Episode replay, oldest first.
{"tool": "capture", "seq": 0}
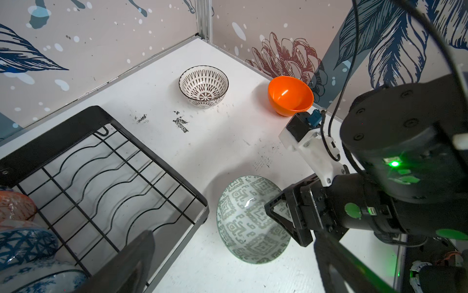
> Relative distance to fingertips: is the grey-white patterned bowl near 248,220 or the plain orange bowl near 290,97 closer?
The grey-white patterned bowl
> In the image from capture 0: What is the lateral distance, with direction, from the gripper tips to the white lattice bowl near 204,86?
Left 0.071 m
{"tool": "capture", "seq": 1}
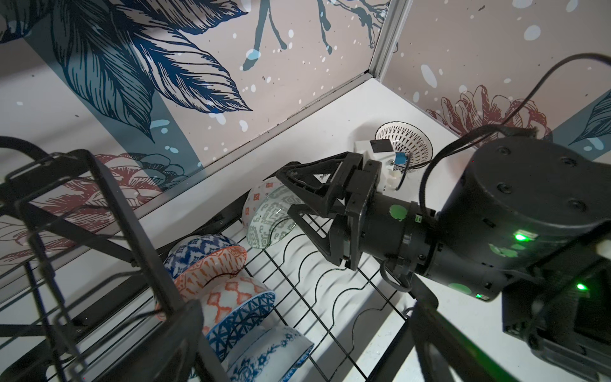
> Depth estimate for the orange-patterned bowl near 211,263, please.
0.249 m
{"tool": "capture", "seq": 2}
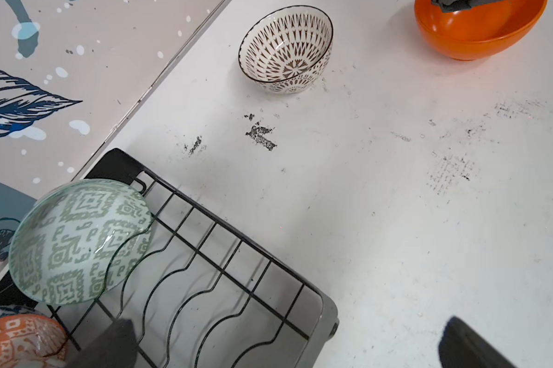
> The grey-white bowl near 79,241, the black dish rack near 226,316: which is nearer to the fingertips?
The black dish rack
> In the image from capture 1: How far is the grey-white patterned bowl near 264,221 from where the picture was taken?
0.317 m
